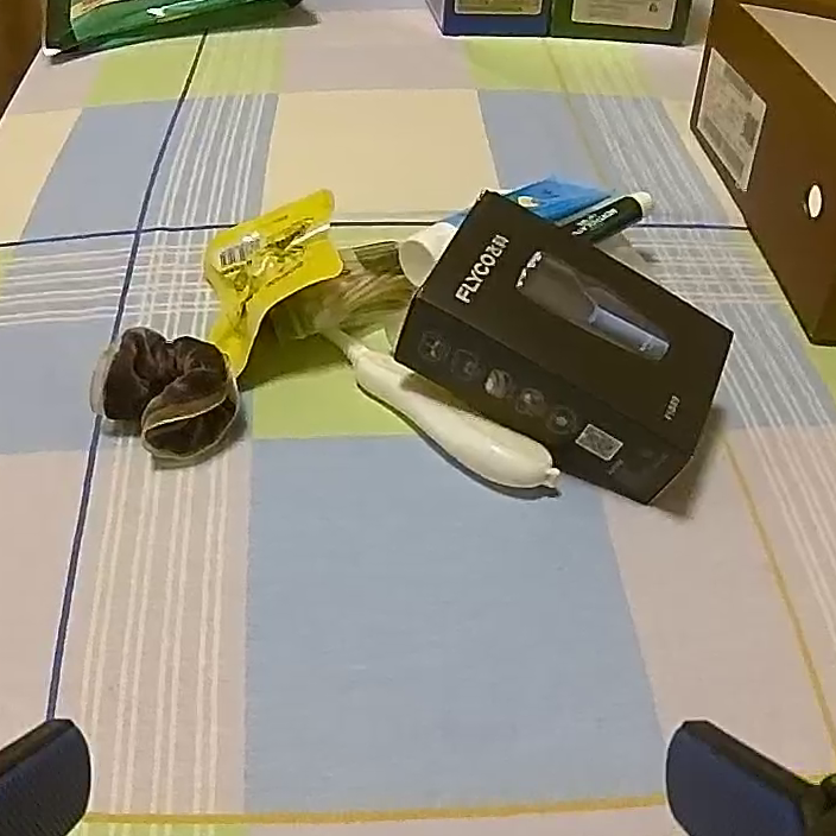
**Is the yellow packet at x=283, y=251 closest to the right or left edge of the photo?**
Left.

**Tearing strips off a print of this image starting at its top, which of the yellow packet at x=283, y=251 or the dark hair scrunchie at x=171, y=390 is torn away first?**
The yellow packet.

